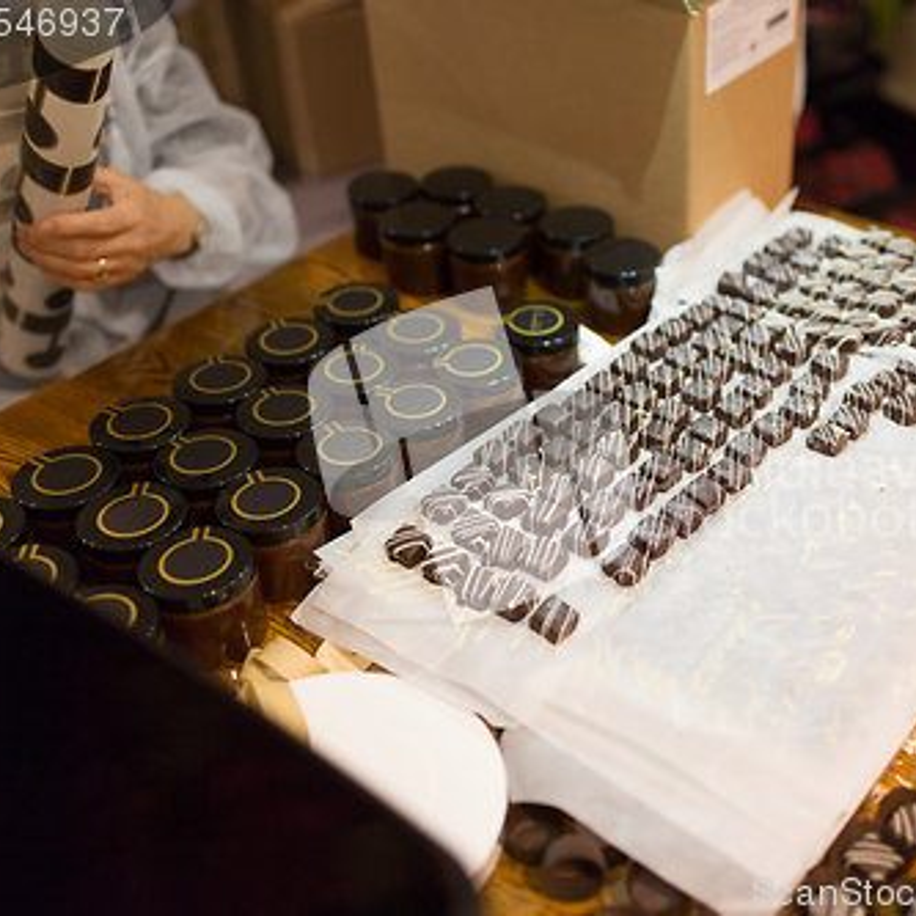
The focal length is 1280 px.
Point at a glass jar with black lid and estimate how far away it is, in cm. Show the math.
Position in the image: (207, 595)
Opposite edges: (177, 535), (240, 664)
Size in pixels = √((240 - 177)² + (664 - 535)²) = 144 px
Physical size ≈ 8.4 cm
Distance = focal length · physical size / size in pixels = 1280 · 8.4 / 144 = 74.7 cm
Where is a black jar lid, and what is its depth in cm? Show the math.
Position in the image: (199, 570)
Opposite edges: (141, 584), (251, 557)
Size in pixels = √((251 - 141)² + (584 - 557)²) = 113 px
Physical size ≈ 6.6 cm
Distance = focal length · physical size / size in pixels = 1280 · 6.6 / 113 = 74.8 cm
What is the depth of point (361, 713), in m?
0.722
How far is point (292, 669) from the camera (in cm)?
75.2
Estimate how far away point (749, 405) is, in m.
0.915
